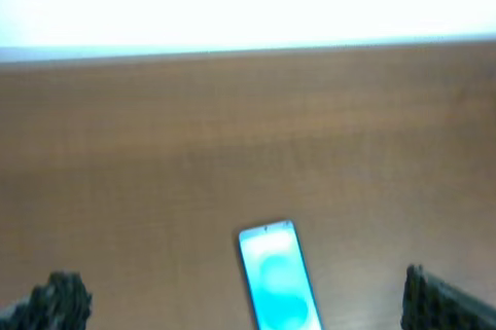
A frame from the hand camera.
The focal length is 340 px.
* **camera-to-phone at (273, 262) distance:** 410 millimeters.
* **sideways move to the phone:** 31 millimeters right.
